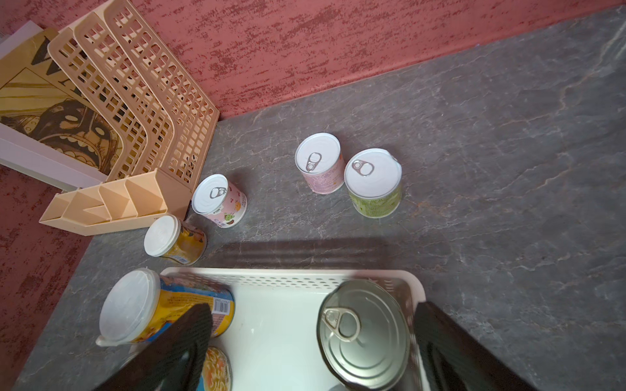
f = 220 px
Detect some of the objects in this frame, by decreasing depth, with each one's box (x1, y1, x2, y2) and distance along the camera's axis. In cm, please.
- beige plastic file organizer: [40, 0, 219, 236], 55.7 cm
- pink can: [191, 174, 247, 228], 37.9 cm
- yellow container white lid: [144, 215, 182, 257], 36.1 cm
- small yellow container: [144, 215, 207, 266], 35.3 cm
- pink can: [295, 133, 346, 194], 34.4 cm
- white plastic tray: [161, 268, 425, 391], 29.6 cm
- green can: [344, 148, 402, 218], 29.6 cm
- yellow container white lid: [96, 268, 160, 346], 22.1 cm
- small yellow container: [96, 268, 235, 346], 21.7 cm

